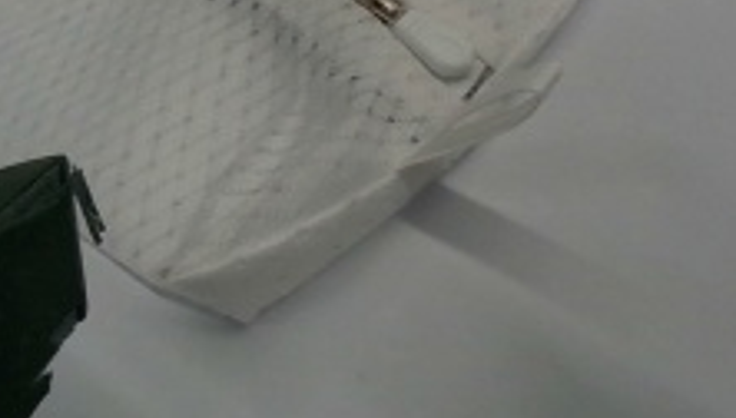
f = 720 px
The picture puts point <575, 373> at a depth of 14.0 cm.
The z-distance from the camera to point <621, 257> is 14.8 cm.
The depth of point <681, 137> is 15.9 cm.
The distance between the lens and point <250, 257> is 14.5 cm.
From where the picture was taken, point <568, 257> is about 15.0 cm away.
